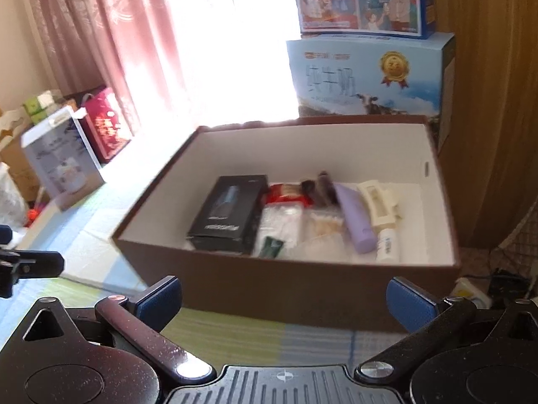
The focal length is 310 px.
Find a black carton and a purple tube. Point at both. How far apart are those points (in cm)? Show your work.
Black carton: at (226, 223), depth ≈ 40.2 cm
Purple tube: at (358, 223), depth ≈ 38.3 cm
Offset in the image plane ≈ 16.8 cm
Depth offset = 40.2 - 38.3 = 1.9 cm
Straight-line distance = √(offset in the image plane² + depth offset²) = √(16.8² + 1.9²) = 16.9 cm
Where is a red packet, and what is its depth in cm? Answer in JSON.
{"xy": [104, 124], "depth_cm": 67.3}
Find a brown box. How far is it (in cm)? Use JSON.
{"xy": [356, 149], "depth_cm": 43.7}
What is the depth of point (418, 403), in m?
0.044
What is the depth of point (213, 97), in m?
1.637
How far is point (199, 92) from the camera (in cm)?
154.9
